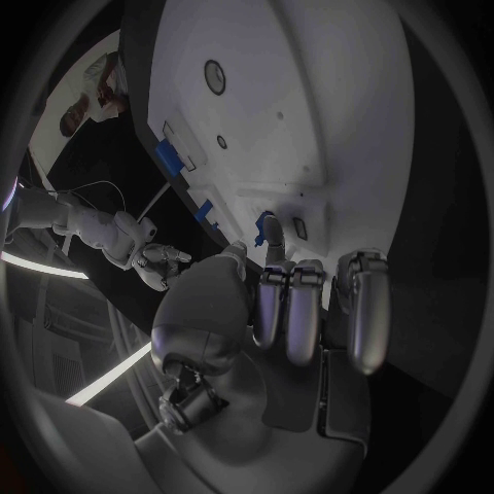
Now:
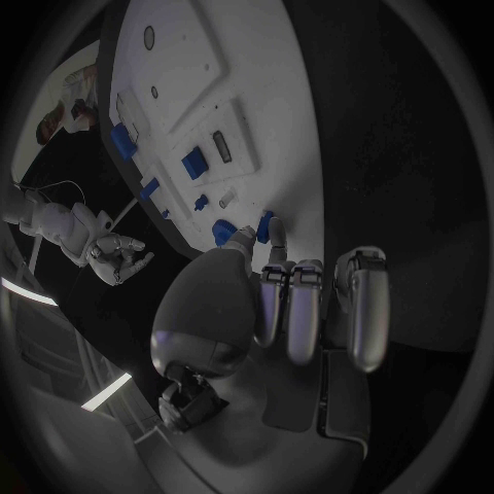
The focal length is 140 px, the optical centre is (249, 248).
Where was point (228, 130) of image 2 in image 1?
[311, 223]
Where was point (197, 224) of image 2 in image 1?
[247, 242]
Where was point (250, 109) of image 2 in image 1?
[335, 214]
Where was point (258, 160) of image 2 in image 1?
[329, 244]
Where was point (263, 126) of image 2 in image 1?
[342, 230]
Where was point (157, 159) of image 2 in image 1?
[213, 184]
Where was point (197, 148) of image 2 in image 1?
[271, 214]
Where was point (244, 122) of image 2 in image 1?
[325, 220]
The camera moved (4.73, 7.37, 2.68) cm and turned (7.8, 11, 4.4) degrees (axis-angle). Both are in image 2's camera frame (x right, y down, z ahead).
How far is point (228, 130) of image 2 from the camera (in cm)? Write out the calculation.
In image 1: (311, 223)
Lens distortion: too large to triangulate
Estimated depth ≈ 9.9 cm
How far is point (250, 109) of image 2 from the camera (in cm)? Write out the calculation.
In image 1: (335, 214)
Lens distortion: too large to triangulate
Estimated depth ≈ 8.8 cm
